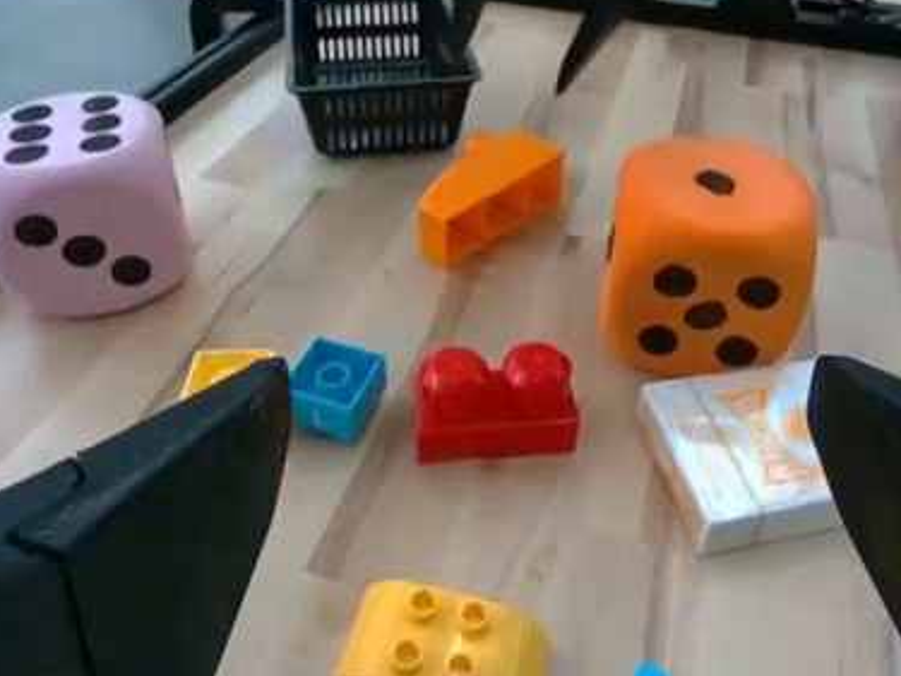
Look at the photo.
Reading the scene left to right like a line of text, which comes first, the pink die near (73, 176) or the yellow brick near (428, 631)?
the pink die
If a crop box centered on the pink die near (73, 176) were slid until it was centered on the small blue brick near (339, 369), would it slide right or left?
right
